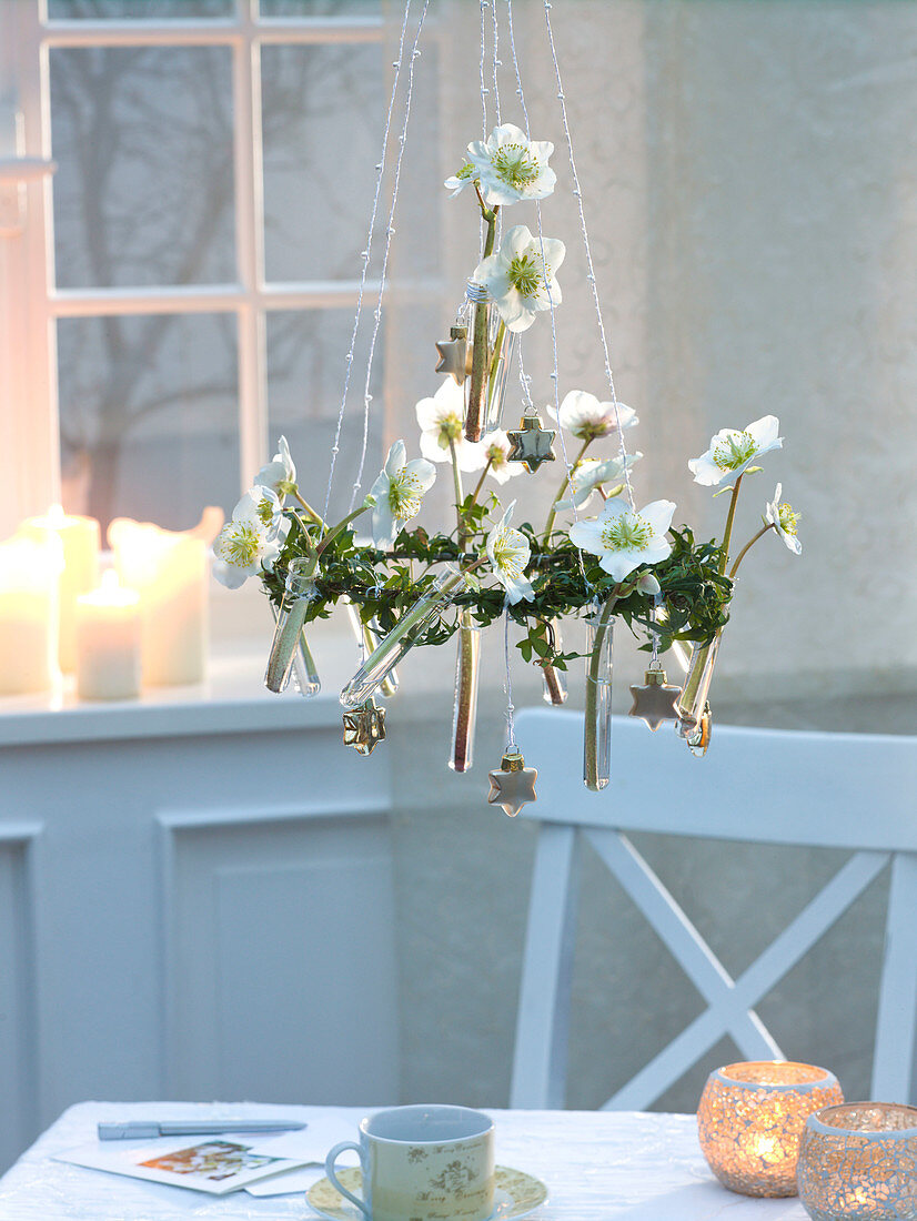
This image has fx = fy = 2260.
camera-to-postcard at x=184, y=1161 distance (m) = 1.46
the white candle at x=73, y=568 depth value (m) = 2.35
camera-to-surface at x=572, y=589 distance (m) = 1.19
farther one between the mosaic votive candle holder at x=761, y=1121 and the glass test tube vase at x=597, y=698 = mosaic votive candle holder
depth at the pen (m) = 1.51
farthest of the surface at x=32, y=432 and the surface at x=635, y=581 = surface at x=32, y=432
3D dist the surface at x=32, y=432 to the surface at x=572, y=589 (m) = 1.41
the surface at x=618, y=1008 depth (from camera) (m) = 2.23
